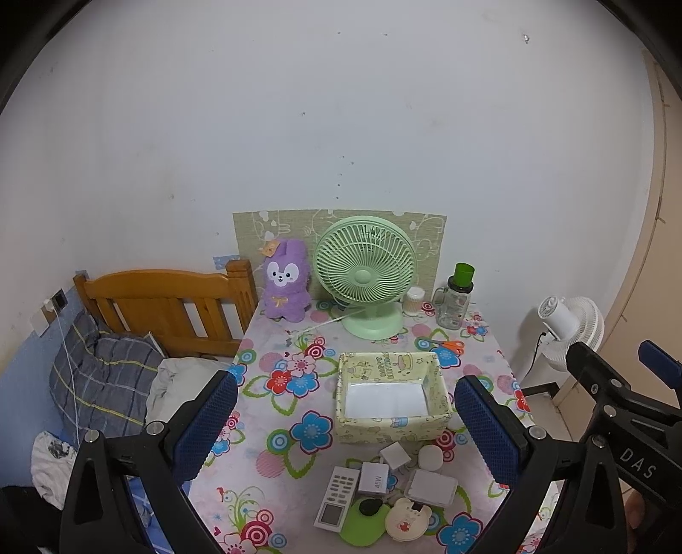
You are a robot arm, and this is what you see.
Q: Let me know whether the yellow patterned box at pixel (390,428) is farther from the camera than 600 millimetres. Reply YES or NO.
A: NO
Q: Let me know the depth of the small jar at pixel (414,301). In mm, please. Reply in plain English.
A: The camera is 734 millimetres from the small jar at pixel (414,301).
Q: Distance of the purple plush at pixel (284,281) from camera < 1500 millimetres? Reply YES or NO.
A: YES
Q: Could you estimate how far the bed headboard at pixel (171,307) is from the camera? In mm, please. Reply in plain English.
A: 819 millimetres or so.
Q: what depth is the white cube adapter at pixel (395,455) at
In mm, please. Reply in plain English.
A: The camera is 400 millimetres from the white cube adapter at pixel (395,455).
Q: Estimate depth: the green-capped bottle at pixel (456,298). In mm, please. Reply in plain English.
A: Somewhere near 653 millimetres.
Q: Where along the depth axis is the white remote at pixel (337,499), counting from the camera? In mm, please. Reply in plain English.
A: The depth is 334 millimetres.
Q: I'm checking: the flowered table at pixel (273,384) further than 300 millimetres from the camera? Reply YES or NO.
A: YES
